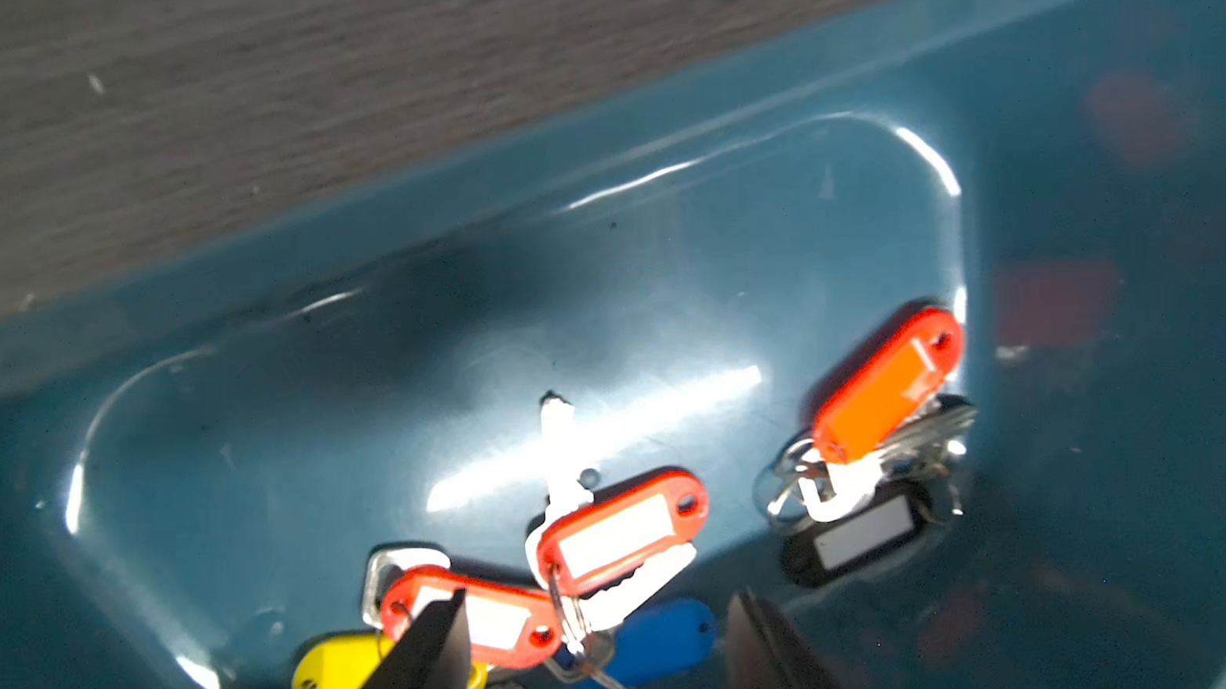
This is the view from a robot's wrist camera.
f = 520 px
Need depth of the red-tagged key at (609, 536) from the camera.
Approx. 13.4 centimetres
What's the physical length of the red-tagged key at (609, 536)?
Approx. 4.6 centimetres
